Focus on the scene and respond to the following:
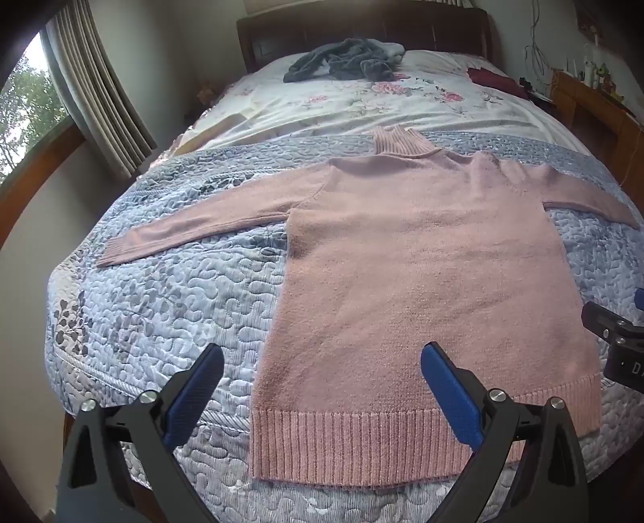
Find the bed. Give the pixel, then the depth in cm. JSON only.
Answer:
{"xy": [169, 305], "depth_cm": 30.7}

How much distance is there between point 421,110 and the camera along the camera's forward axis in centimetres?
61.7

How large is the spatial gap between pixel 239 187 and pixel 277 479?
502 millimetres

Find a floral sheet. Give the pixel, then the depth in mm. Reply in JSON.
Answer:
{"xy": [362, 105], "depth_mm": 691}

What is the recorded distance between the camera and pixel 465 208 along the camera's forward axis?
0.349m

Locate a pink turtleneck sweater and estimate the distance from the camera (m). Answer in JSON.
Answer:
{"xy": [423, 290], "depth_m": 0.274}

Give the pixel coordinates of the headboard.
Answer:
(363, 31)

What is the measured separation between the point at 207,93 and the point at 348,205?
1805 millimetres

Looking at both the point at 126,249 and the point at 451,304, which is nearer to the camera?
the point at 451,304

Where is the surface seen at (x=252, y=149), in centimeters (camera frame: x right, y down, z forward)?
(-18.5, -33.6, 58.8)

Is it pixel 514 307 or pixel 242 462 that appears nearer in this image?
pixel 242 462

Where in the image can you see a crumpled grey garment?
[342, 60]

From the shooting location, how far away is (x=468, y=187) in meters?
0.383

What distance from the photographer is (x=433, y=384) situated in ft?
0.318

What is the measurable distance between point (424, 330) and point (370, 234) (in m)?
0.160

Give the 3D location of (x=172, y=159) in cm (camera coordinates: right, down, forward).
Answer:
(-46.9, -35.8, 61.1)

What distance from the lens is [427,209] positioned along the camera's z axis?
1.193ft

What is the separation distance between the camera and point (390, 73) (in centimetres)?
79.1

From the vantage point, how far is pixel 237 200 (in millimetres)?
448

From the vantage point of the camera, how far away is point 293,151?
0.547 metres

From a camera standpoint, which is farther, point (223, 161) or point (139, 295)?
point (223, 161)

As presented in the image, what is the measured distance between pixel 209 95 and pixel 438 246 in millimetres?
1933
